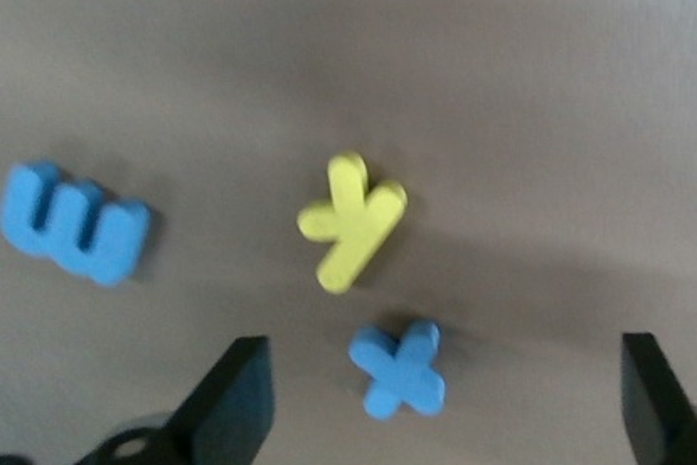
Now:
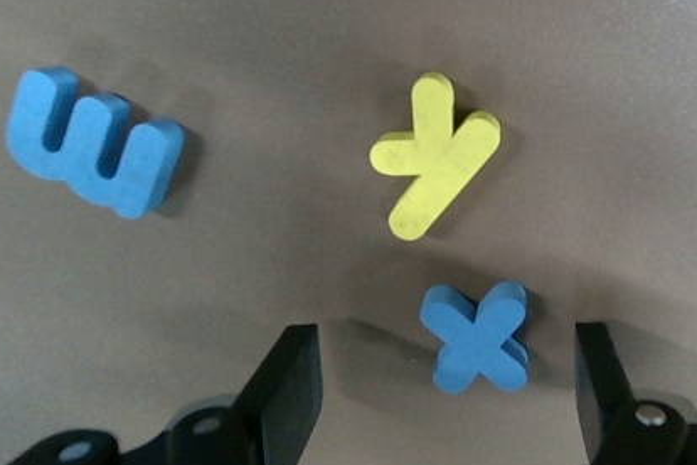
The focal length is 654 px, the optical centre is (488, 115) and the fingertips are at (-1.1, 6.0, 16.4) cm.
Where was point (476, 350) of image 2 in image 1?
[398, 381]
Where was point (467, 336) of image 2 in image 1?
[390, 370]
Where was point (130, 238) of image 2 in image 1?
[108, 302]
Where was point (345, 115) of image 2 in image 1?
[281, 189]
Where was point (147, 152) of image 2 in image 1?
[119, 230]
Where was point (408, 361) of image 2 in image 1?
[344, 389]
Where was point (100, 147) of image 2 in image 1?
[78, 227]
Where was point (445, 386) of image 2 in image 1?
[374, 413]
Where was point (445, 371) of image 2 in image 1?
[373, 401]
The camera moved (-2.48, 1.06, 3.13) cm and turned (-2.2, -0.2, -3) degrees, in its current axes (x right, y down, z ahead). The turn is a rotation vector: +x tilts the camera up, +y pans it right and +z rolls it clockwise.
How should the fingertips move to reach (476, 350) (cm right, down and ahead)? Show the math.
In image 1: (398, 381)
Lens distortion: small
Without the rotation = (398, 381) rotated by (2.2, 0.2, 3) degrees = (389, 347)
Disparity in x = 389 − 476 = -87 px
Pixels from centre = 389 − 488 = -99 px
Depth = (focal length × move right − pixels from centre × move ahead) ÷ disparity = (654 × (-2.48) − (-99) × 3.13) ÷ (-87) = (-1621.92 − (-309.87)) ÷ (-87) = -1312.05 ÷ (-87) = 15.1 cm
Right of the camera = (x − centre x) × depth ÷ focal length = (476 − 488) × 15.1 ÷ 654 = -0.3 cm
Down from the camera = (y − centre y) × depth ÷ focal length = (350 − 115) × 15.1 ÷ 654 = 5.4 cm
Offset = (right, down, depth) − fingertips = (-0.3, 5.4, 15.1) − (-1.1, 6.0, 16.4) = (0.8, -0.6, -1.3) cm
Would closing now pinch that exact spot? yes
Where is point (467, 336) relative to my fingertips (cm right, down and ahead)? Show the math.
In image 1: (390, 370)
Lens distortion: small
Without the rotation = (390, 370) rotated by (2.2, 0.2, 3) degrees = (381, 336)
Disparity in x = 381 − 467 = -86 px
Pixels from centre = 381 − 488 = -107 px
Depth = (focal length × move right − pixels from centre × move ahead) ÷ disparity = (654 × (-2.48) − (-107) × 3.13) ÷ (-86) = (-1621.92 − (-334.91)) ÷ (-86) = -1287.01 ÷ (-86) = 15.0 cm
Right of the camera = (x − centre x) × depth ÷ focal length = (467 − 488) × 15.0 ÷ 654 = -0.5 cm
Down from the camera = (y − centre y) × depth ÷ focal length = (336 − 115) × 15.0 ÷ 654 = 5.1 cm
Offset = (right, down, depth) − fingertips = (-0.5, 5.1, 15.0) − (-1.1, 6.0, 16.4) = (0.6, -0.9, -1.4) cm
Would closing now pinch that exact spot? maybe
